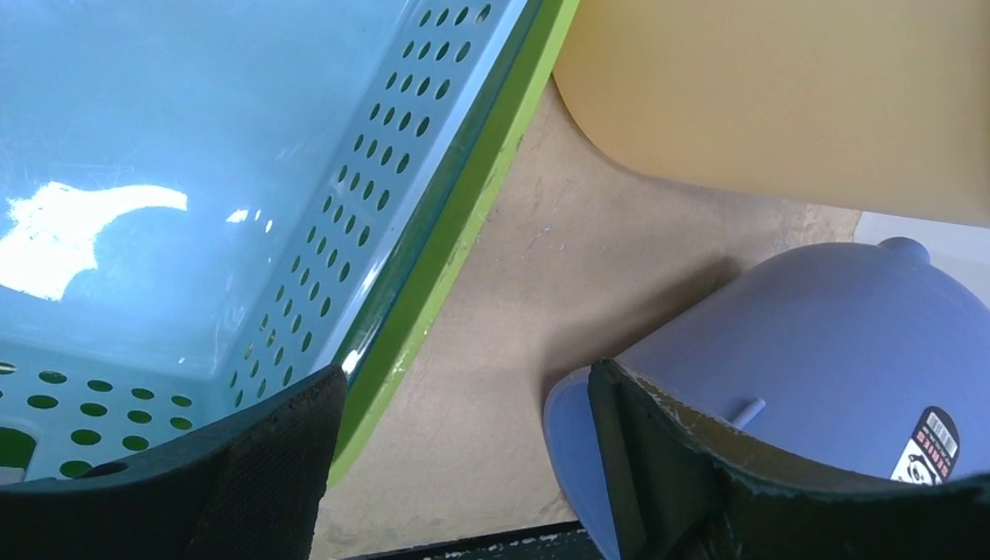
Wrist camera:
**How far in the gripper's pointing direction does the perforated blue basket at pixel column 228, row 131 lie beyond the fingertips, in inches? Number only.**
4.2

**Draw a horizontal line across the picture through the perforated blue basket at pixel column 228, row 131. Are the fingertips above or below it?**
below

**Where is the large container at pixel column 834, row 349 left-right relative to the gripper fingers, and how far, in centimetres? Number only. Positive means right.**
+19.9

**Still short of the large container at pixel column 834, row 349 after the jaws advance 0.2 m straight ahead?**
nope

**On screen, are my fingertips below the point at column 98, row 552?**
nope

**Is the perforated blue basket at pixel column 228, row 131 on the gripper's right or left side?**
left

